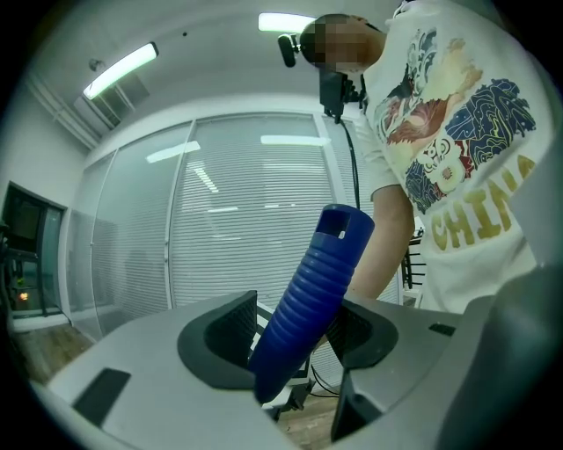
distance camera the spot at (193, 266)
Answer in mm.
806 millimetres
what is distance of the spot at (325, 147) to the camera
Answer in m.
1.092 metres
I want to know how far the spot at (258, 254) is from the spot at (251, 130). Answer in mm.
1100 millimetres
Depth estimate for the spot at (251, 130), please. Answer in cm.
104.9 centimetres
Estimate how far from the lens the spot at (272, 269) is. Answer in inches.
34.0 inches
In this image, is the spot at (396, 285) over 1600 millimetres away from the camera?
No
